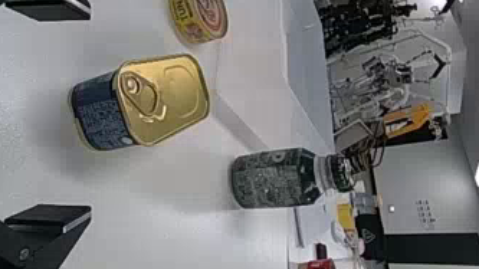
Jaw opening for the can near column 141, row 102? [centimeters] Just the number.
5.5

